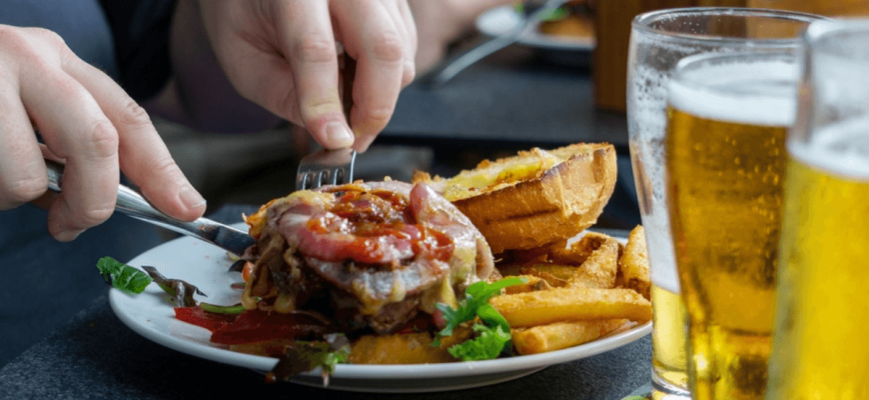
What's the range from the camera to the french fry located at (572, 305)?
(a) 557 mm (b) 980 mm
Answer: (a)
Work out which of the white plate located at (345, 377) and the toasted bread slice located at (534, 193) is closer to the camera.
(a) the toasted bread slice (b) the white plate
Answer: (b)
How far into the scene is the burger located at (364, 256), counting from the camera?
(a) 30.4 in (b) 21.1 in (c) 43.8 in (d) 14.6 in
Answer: (b)
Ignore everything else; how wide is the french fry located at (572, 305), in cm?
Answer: 1.4 cm
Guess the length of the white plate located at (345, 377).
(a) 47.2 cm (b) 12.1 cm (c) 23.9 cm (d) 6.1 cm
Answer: (c)
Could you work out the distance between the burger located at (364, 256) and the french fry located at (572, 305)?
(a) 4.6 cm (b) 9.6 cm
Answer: (b)
